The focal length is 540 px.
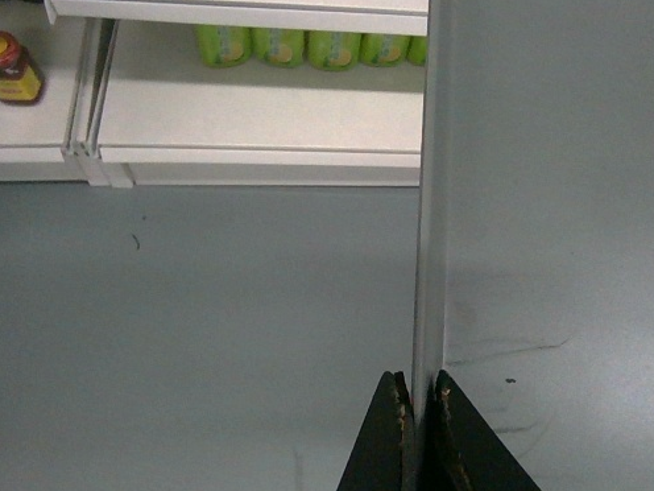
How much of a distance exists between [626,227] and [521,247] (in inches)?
1.10

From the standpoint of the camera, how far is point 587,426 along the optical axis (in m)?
0.102

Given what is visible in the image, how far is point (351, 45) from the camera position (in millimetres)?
969

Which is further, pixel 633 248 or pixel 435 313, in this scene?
pixel 633 248

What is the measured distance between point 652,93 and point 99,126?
3.272 ft

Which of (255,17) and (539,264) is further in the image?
(255,17)

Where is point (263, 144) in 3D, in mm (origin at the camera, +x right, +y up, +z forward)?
(-114, 182, 985)

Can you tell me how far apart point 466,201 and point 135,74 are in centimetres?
104.9

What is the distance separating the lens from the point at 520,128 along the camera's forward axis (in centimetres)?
11.8

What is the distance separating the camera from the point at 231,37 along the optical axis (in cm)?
95.1

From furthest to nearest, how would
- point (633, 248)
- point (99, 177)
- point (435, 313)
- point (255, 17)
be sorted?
1. point (99, 177)
2. point (255, 17)
3. point (633, 248)
4. point (435, 313)

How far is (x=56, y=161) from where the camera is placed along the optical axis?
0.967m

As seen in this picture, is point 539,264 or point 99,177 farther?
point 99,177

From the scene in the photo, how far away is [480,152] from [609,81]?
0.136ft

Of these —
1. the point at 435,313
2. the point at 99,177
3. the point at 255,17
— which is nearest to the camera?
the point at 435,313

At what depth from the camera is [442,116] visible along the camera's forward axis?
106mm

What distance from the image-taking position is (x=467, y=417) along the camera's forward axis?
0.258 feet

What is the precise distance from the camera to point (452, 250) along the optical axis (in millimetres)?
102

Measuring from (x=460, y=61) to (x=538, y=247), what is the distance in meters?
0.042

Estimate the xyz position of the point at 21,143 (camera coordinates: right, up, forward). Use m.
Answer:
(-0.518, 0.174, 0.954)

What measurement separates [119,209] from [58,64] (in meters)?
0.284

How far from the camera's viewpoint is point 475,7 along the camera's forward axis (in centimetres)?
11.8

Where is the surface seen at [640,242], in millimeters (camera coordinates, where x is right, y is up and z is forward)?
(69, 1, 113)
